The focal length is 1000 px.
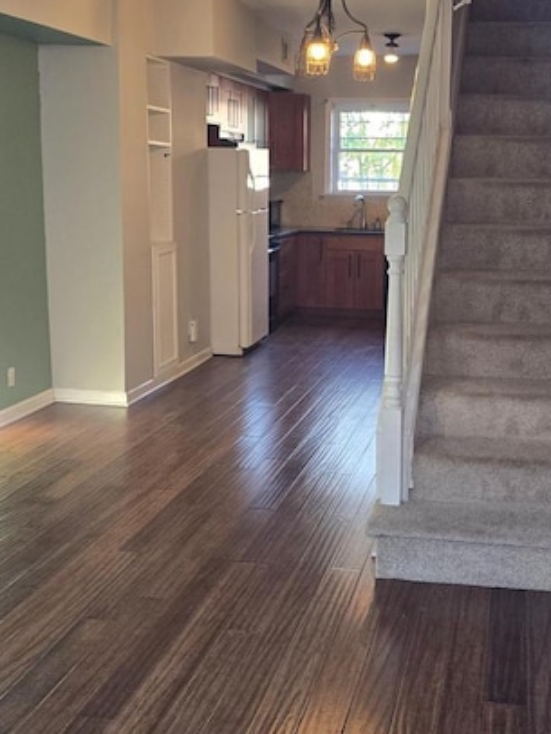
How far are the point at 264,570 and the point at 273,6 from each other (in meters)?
4.73

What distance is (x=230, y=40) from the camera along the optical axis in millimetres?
6720

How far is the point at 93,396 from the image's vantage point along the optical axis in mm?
6284

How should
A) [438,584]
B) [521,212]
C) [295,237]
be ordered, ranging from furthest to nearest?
[295,237], [521,212], [438,584]

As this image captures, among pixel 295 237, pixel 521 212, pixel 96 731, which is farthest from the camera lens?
pixel 295 237

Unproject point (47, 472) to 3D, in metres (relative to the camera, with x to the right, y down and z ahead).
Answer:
(-1.09, 0.51, 4.89)

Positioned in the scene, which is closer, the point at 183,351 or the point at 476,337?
the point at 476,337

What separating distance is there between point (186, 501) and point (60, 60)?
2.94m

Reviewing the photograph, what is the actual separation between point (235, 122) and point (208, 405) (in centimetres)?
310

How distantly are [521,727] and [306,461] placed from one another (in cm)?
249

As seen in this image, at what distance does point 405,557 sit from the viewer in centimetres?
358

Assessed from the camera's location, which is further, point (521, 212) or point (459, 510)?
point (521, 212)

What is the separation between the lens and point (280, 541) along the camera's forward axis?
3979 mm

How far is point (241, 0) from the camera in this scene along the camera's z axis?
6.89 meters

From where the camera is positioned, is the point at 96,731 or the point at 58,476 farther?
the point at 58,476

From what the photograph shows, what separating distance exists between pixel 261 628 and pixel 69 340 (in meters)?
3.42

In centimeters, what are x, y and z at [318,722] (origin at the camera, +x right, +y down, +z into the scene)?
(12, 96, 268)

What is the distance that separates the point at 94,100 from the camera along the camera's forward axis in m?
5.95

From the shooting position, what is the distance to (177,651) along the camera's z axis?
3084mm

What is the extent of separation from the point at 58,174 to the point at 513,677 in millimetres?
4273

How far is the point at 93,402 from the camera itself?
6.28 meters

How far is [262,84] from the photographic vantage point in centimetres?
890

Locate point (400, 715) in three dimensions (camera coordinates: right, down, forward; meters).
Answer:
(0.34, 0.96, 2.72)
